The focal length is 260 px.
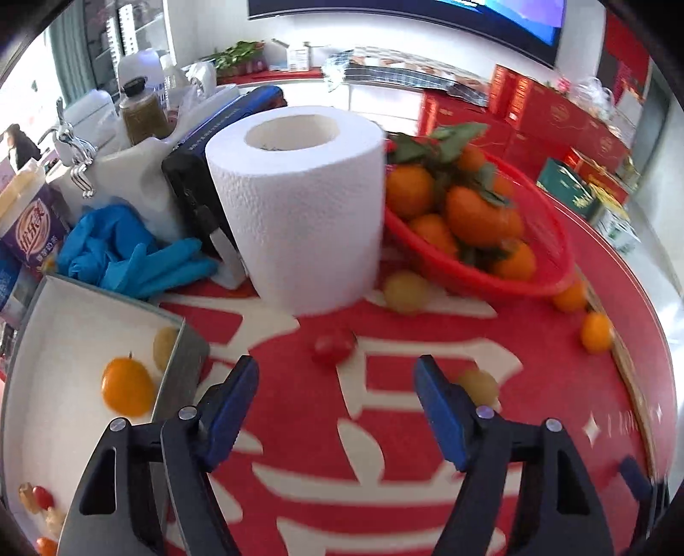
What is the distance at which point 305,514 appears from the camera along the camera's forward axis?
9.7 centimetres

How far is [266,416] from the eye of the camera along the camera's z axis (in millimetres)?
126

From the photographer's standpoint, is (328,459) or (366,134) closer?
(366,134)

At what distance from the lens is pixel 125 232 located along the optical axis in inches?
5.63

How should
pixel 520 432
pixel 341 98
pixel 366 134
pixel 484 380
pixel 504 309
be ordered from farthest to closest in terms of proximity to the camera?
pixel 341 98 → pixel 504 309 → pixel 484 380 → pixel 366 134 → pixel 520 432

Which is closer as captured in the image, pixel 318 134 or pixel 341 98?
pixel 318 134

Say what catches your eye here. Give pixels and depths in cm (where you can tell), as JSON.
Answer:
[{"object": "yellowish-green fruit", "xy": [479, 385], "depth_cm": 11.2}, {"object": "white tray", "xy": [64, 308]}, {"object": "small red tomato", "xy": [334, 345], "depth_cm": 13.0}, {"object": "paper roll", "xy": [299, 205], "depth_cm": 9.2}]

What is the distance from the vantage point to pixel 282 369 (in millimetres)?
141

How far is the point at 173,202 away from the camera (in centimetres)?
14.1

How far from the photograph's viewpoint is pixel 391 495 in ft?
0.338

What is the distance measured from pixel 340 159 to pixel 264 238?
0.046 meters

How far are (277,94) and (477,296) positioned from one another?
23.7 centimetres

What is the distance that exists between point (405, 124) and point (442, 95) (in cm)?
27.7

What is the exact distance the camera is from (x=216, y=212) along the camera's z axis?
13.0cm

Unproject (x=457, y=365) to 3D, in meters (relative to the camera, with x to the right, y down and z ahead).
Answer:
(0.074, 0.044, 0.142)

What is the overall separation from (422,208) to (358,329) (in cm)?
8.3

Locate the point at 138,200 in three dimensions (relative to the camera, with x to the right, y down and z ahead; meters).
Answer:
(-0.132, -0.062, 0.132)

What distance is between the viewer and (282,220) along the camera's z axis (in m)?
0.096
